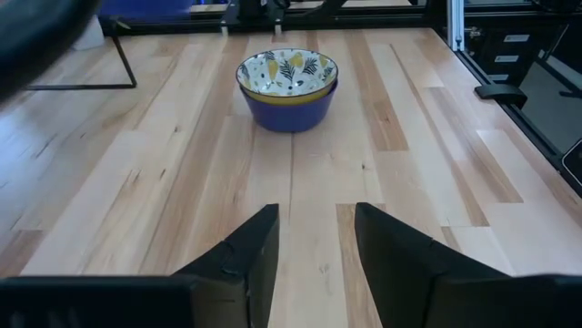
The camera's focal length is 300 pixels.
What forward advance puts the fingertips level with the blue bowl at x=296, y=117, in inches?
9.3 in.
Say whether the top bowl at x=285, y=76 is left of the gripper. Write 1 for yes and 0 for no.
1
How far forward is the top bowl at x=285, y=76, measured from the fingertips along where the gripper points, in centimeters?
32.2 cm.
